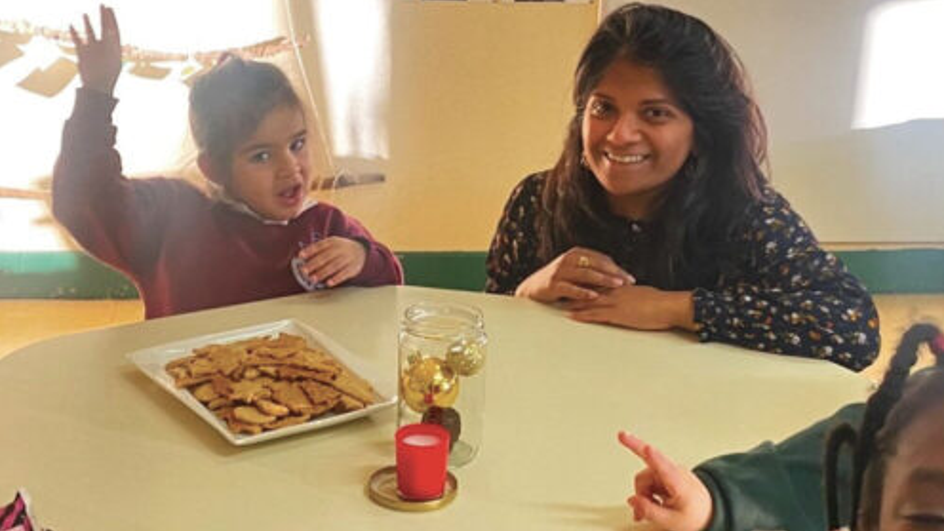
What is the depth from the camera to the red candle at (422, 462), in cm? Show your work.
Opposite edges: (422, 422), (422, 502)
Actual size across the line of sight ≈ 8.2 cm
Size in the image = 502 − 422 = 80 px
Focal length ≈ 1380 px
Depth = focal length × actual size ÷ size in the image = 1380 × 8.2 ÷ 80 = 141.4 cm
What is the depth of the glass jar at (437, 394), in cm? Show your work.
Opposite edges: (463, 305), (453, 469)
Actual size across the line of sight ≈ 18.5 cm
Size in the image = √((463 − 453)² + (469 − 305)²) = 164 px
Depth = focal length × actual size ÷ size in the image = 1380 × 18.5 ÷ 164 = 155.7 cm
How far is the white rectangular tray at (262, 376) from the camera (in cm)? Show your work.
Opposite edges: (130, 359), (393, 405)
Actual size across the line of sight ≈ 33.7 cm
Size in the image = √((393 − 130)² + (405 − 359)²) = 267 px
Depth = focal length × actual size ÷ size in the image = 1380 × 33.7 ÷ 267 = 174.2 cm
